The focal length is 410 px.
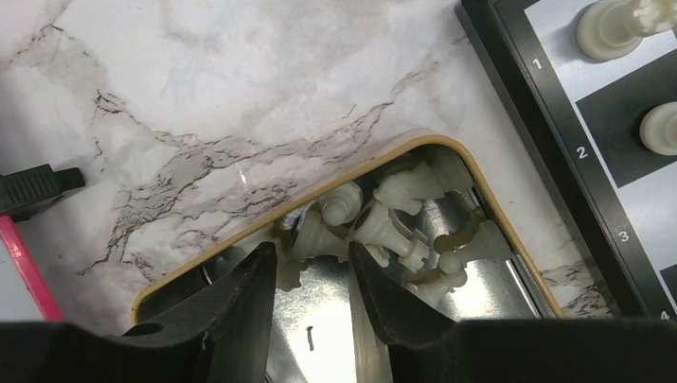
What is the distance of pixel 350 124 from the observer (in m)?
0.157

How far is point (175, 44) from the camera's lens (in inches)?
6.32

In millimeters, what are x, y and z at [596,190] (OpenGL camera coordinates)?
(84, 0, -134)

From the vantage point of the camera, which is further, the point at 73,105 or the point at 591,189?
the point at 73,105

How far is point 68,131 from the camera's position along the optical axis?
174 mm

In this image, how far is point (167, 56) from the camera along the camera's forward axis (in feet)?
0.531

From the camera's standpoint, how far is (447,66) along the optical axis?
0.149m

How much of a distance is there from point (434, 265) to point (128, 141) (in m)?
0.135

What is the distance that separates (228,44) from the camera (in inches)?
6.22

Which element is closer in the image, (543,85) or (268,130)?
(543,85)

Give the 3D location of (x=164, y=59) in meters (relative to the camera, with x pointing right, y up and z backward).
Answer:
(-0.069, 0.053, -0.162)

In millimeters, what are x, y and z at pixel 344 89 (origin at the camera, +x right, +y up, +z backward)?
(2, 38, -155)

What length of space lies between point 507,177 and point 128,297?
0.171 meters

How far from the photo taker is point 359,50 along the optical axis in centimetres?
15.2

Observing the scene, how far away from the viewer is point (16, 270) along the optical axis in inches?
6.11

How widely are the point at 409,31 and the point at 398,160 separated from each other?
48mm

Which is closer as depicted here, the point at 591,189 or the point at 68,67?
the point at 591,189

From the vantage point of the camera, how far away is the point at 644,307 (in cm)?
13.8

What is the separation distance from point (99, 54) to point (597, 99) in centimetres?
18.4

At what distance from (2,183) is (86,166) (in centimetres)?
3.2

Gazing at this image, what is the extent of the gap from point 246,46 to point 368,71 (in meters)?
0.048
